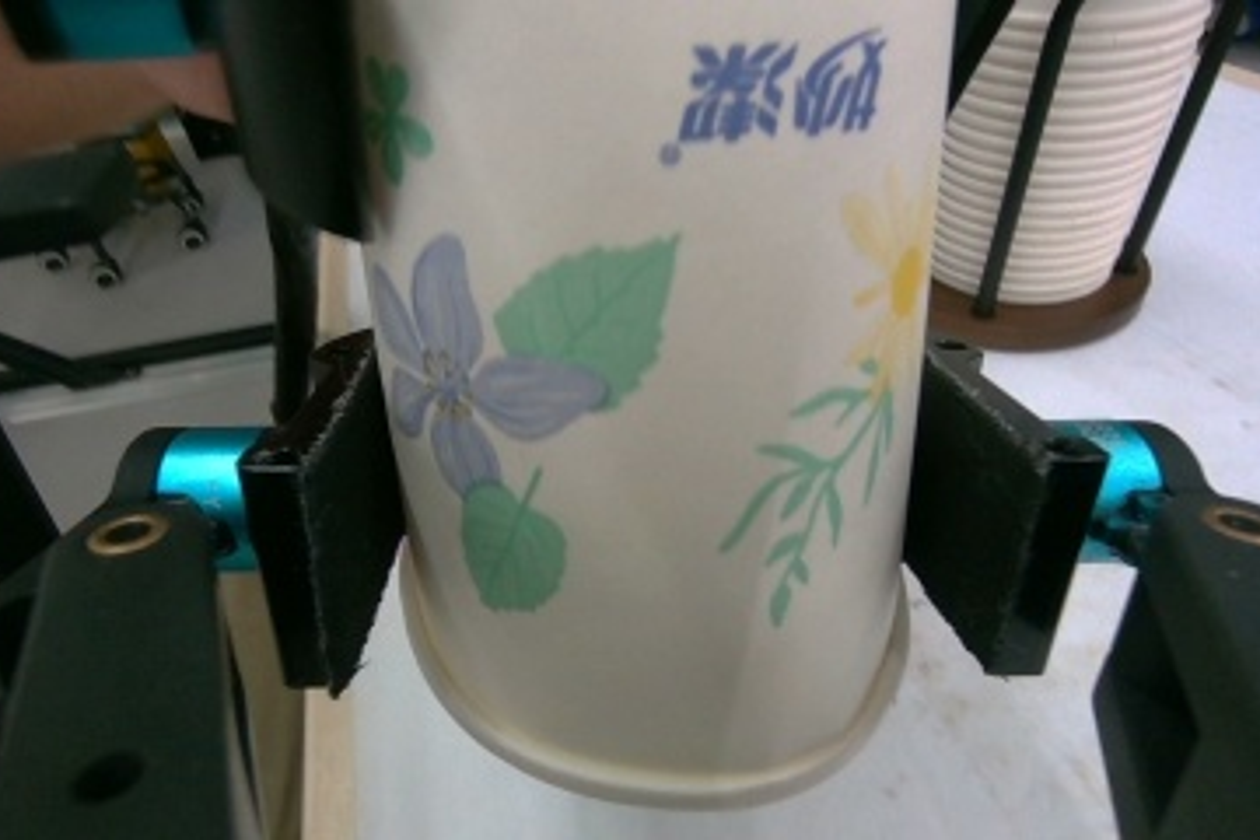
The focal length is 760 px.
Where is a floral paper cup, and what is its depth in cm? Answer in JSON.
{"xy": [656, 166], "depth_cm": 6.1}
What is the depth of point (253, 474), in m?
0.078
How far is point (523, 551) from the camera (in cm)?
8.1
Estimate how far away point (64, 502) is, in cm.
119.9
